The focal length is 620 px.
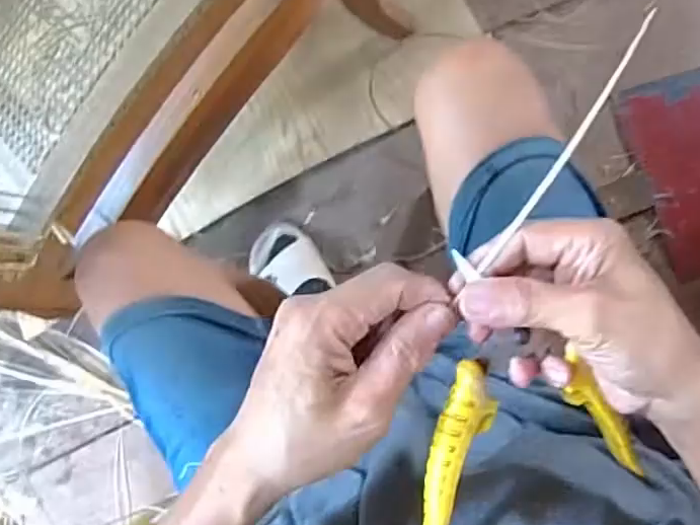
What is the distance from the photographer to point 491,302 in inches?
11.04

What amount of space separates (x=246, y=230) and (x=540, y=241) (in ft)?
2.363

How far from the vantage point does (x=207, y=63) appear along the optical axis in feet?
1.629

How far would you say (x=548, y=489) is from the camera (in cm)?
32.9

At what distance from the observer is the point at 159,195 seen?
58.4 centimetres

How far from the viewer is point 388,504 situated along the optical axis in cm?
34.3

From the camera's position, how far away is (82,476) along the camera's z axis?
1.003 meters

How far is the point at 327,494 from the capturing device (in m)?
0.424

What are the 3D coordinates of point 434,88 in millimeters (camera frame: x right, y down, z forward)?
(61, -134, 460)

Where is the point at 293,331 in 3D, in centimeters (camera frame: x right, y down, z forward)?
(-2.5, 2.9, 26.8)

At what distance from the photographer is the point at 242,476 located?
272 millimetres

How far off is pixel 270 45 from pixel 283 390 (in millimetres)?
397

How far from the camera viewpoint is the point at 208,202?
3.126 feet

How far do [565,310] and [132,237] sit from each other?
1.243ft

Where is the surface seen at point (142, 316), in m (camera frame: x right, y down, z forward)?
(-0.159, 0.038, 0.457)
